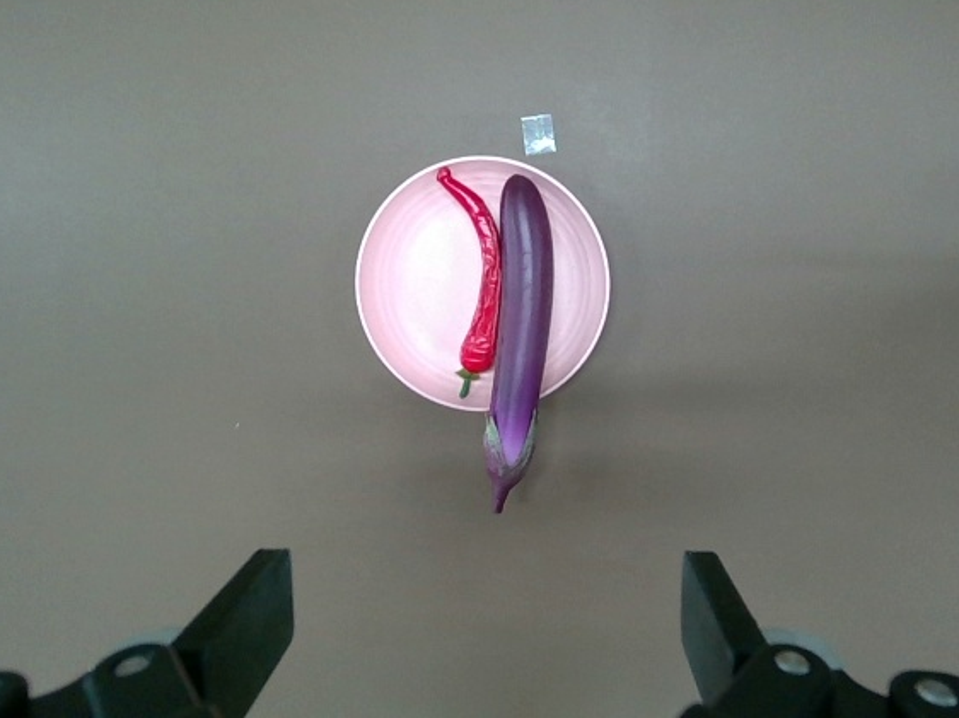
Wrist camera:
The distance separating the pink plate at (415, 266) from the fingertips is 38.3 centimetres.
In the gripper's frame, the purple eggplant sits relative to its pointing line, up or down, at 4.0 centimetres up.
To line the gripper up with the purple eggplant, it needs to move 0.4 centimetres to the right.
Along the tool axis, the red chili sits beyond the tool tip by 35.0 centimetres.
